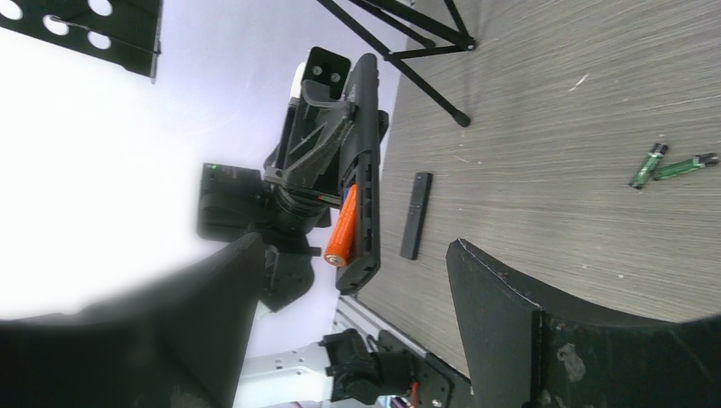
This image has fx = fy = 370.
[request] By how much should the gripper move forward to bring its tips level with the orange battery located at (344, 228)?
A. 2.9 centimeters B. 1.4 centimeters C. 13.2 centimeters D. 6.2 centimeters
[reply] B. 1.4 centimeters
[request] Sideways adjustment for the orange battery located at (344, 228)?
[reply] Left 0.5 centimeters
